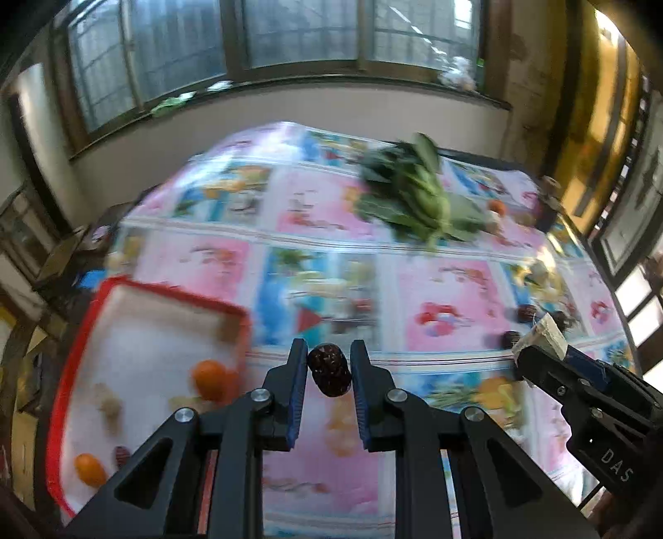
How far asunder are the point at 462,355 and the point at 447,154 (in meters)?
0.442

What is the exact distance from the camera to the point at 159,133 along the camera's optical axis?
0.913 meters

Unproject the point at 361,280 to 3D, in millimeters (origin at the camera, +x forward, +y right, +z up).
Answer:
(253, 32, -1)

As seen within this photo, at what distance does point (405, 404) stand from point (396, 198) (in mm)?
307

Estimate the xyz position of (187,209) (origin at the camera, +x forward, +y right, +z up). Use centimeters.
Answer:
(27.9, -17.8, 8.9)

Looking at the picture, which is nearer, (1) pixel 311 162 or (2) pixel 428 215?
(2) pixel 428 215

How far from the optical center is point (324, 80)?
809 millimetres

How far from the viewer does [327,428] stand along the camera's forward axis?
0.167 m

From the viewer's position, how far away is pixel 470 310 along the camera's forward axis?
0.738 feet

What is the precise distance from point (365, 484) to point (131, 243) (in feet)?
1.160

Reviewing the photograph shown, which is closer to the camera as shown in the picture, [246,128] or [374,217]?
[374,217]

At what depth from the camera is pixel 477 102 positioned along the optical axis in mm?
793

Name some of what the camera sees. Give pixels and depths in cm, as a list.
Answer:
- red-rimmed white tray [112, 290]: 21.3 cm
- dark red date [330, 370]: 10.3 cm

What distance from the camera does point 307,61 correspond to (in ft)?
2.678

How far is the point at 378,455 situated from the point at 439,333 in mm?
118

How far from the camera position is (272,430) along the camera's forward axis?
0.211ft

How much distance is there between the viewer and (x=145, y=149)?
0.959 metres
